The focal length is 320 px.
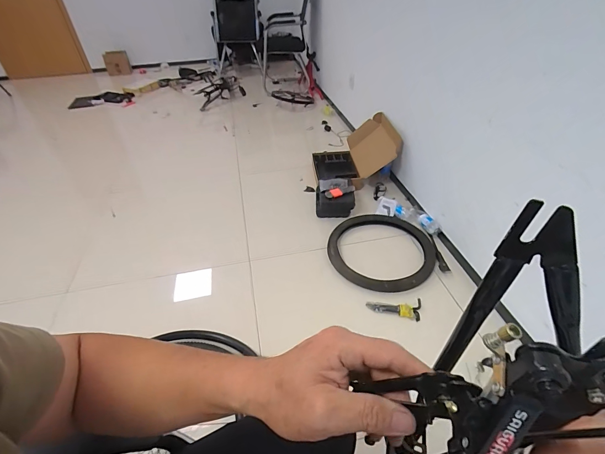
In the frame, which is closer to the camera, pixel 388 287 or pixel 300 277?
pixel 388 287

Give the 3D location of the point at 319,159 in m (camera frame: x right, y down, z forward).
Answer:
(0.113, -0.436, 2.066)

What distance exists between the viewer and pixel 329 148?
93.06 inches

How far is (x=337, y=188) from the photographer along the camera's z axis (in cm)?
164.0

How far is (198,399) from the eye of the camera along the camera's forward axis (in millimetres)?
279

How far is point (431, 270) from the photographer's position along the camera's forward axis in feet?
4.509

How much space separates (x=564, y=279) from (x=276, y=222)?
6.194 feet

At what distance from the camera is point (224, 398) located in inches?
10.41

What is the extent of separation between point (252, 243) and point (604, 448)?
6.961 ft

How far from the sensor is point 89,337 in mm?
347

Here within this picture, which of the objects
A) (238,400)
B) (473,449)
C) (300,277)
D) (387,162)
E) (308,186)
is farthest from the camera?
(308,186)

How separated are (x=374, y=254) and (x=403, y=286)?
219mm

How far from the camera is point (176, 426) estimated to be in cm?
31.3

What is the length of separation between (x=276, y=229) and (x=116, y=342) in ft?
5.898

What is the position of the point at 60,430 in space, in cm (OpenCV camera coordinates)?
(-23.7, 19.9, 31.1)

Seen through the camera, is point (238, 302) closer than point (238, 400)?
No

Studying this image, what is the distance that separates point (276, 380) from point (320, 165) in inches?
73.32

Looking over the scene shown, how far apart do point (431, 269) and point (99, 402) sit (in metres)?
1.306

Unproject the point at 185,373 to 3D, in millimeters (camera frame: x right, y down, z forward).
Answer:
(-108, 134, 292)

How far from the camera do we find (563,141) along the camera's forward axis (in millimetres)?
901

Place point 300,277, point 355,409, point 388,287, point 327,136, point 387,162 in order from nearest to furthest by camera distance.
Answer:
point 355,409, point 388,287, point 300,277, point 387,162, point 327,136

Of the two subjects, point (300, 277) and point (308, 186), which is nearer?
point (300, 277)

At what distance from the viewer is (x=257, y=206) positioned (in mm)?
2194
